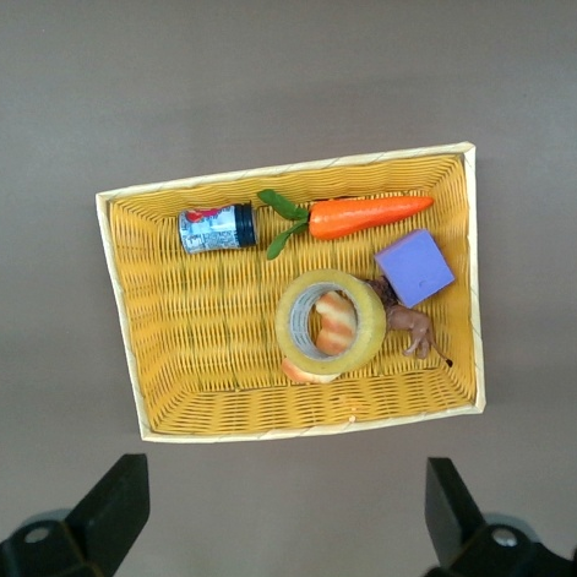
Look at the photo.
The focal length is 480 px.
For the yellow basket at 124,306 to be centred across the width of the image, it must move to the right.
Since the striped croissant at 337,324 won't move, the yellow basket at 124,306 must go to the right in the image to meet it.
